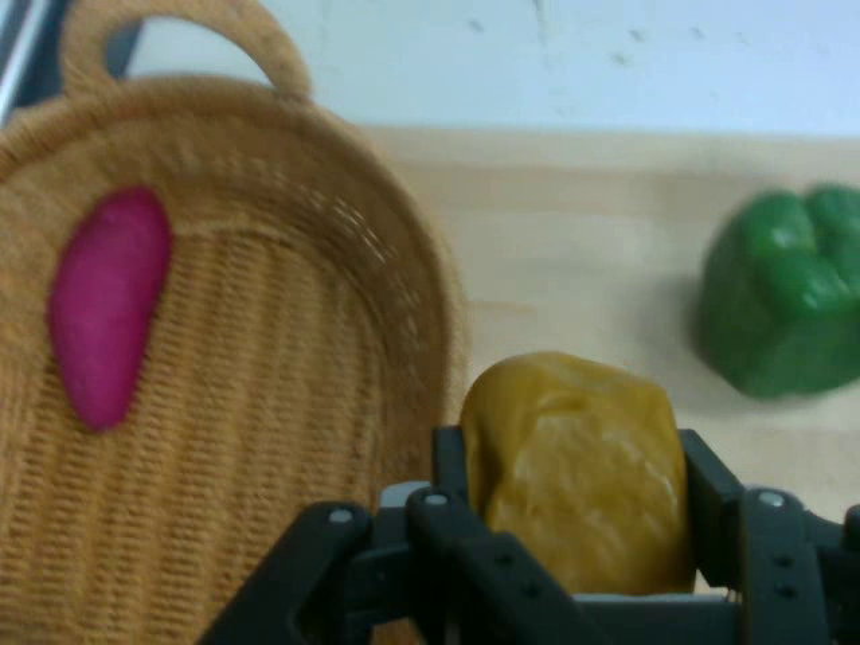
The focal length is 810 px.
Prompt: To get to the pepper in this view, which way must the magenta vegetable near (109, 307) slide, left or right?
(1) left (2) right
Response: (2) right

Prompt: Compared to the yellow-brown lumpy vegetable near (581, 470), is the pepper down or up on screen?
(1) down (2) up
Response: (2) up

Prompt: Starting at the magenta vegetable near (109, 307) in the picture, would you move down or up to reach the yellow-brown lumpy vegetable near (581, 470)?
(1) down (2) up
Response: (1) down

